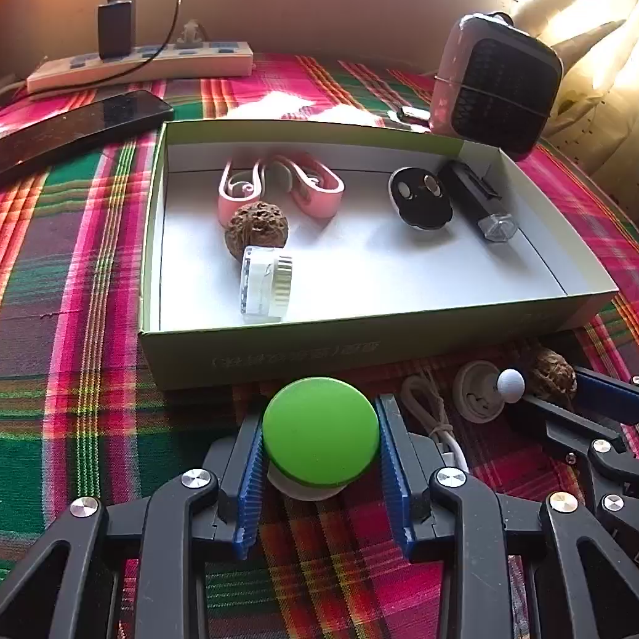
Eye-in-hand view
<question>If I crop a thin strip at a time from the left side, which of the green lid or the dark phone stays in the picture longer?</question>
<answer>The green lid</answer>
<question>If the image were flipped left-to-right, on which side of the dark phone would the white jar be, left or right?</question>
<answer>Left</answer>
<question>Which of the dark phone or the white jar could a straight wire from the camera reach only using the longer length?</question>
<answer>The dark phone</answer>
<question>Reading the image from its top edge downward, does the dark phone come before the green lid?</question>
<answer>Yes</answer>
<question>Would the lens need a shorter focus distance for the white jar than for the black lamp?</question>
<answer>Yes</answer>
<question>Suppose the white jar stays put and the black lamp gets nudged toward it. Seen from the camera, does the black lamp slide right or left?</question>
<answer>Left</answer>
